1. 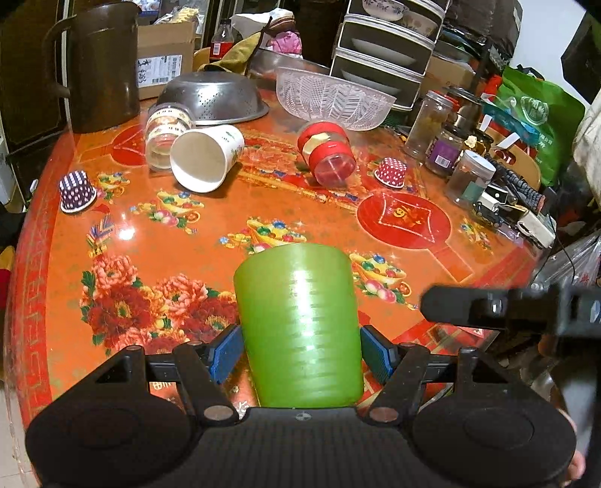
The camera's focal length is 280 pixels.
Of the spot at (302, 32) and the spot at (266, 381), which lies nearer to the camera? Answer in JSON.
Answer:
{"value": "spot at (266, 381)"}
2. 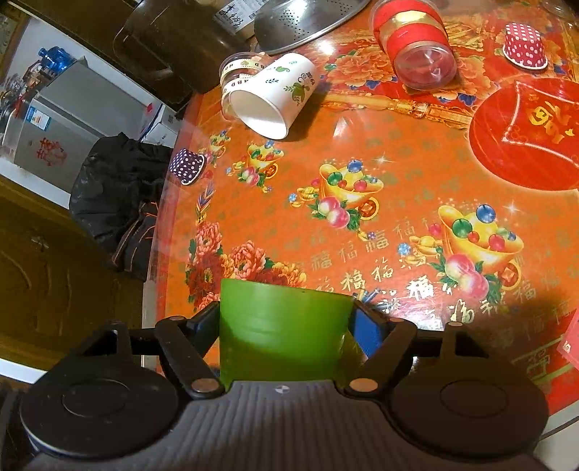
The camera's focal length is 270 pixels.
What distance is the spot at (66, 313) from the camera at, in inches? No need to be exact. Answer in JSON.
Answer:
{"value_in": 45}
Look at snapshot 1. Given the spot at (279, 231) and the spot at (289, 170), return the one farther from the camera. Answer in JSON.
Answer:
{"value": "spot at (289, 170)"}
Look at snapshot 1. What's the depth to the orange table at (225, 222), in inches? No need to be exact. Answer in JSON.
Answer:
{"value_in": 11}
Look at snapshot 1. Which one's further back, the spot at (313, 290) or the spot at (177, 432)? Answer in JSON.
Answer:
{"value": "spot at (313, 290)"}
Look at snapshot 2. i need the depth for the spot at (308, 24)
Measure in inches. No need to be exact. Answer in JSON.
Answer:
{"value_in": 13}
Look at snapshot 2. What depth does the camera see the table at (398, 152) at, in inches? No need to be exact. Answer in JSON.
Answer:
{"value_in": 7}
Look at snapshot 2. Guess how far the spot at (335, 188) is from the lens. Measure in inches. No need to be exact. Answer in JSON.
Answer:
{"value_in": 8}
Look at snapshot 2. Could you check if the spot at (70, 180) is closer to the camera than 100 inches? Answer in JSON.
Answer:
{"value": true}
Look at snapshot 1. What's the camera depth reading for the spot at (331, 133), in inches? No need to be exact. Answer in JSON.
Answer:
{"value_in": 13}
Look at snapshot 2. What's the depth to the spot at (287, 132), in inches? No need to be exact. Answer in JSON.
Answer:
{"value_in": 10}
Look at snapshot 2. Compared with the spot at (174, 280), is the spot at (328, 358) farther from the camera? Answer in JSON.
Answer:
{"value": false}
